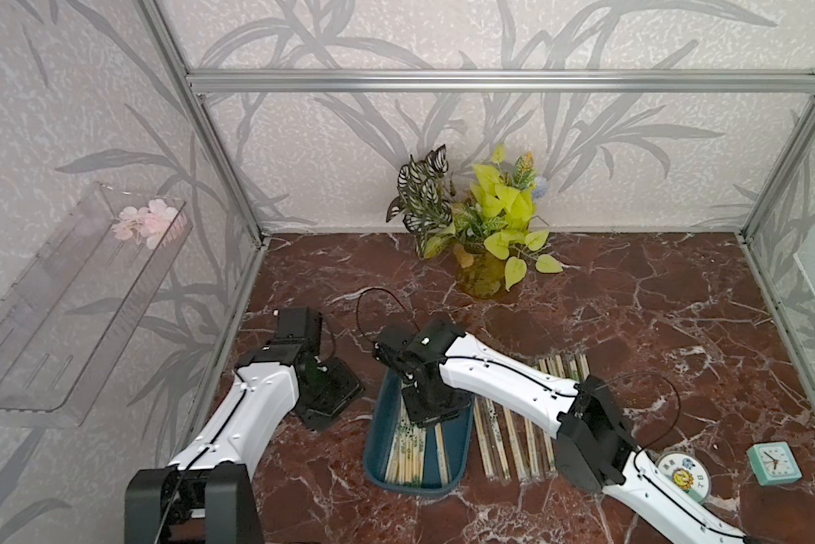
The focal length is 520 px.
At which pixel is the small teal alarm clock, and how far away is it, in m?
(773, 463), 0.861 m
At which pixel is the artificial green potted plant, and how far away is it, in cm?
(487, 228), 92.9 cm
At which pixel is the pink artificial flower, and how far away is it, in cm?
(158, 225), 77.0 cm
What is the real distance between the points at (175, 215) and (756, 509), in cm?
100.6
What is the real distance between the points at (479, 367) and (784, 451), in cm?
58.2
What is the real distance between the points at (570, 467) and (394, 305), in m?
0.577
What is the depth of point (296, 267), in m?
1.169
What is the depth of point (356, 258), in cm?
118.5
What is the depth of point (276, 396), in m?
0.578
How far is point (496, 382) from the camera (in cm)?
65.4
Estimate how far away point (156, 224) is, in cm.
77.1
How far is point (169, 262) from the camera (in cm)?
75.4
